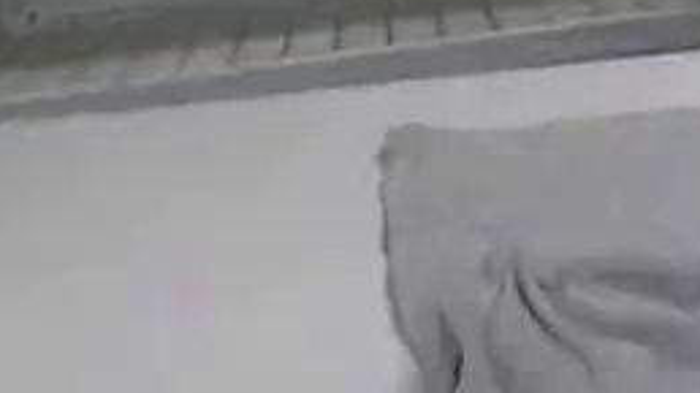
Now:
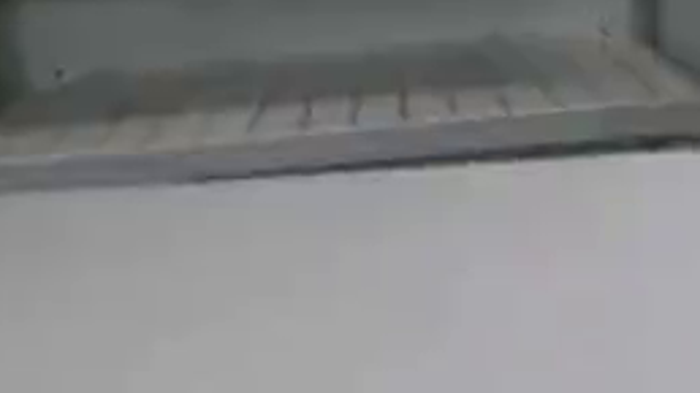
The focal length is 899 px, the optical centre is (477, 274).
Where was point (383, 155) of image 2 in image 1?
[369, 84]
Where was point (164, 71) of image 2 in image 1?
[141, 10]
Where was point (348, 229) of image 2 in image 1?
[321, 146]
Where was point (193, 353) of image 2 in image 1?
[146, 277]
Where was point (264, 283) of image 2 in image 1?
[227, 203]
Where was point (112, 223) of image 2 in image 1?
[70, 152]
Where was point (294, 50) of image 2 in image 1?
out of view
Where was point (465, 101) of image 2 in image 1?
[454, 26]
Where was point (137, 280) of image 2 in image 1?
[91, 207]
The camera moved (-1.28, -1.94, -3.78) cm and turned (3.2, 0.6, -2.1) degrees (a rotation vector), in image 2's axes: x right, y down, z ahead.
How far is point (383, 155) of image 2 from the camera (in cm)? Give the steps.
Match in image 1: (369, 84)
Lens distortion: small
With the camera's turn undone = (369, 84) rotated by (-3.2, -0.6, 2.1) degrees = (367, 132)
Shift in y = 132 - 155 = -23 px
Pixels from centre = 132 - 274 = -142 px
Depth = (focal length * move down - pixels from centre * move ahead) / shift = (899 * (-1.94) - (-142) * (-3.78)) / (-23) = (-1744.06 - 536.76) / (-23) = -2280.82 / (-23) = 99.2 cm
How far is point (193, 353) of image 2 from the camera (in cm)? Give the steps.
Match in image 1: (146, 277)
Lens distortion: small
With the camera's turn undone = (146, 277) rotated by (-3.2, -0.6, 2.1) degrees = (134, 315)
Shift in x = 134 - 193 = -59 px
Pixels from centre = 134 - 477 = -343 px
Depth = (focal length * move right - pixels from centre * move ahead) / shift = (899 * (-1.28) - (-343) * (-3.78)) / (-59) = (-1150.72 - 1296.54) / (-59) = -2447.26 / (-59) = 41.5 cm
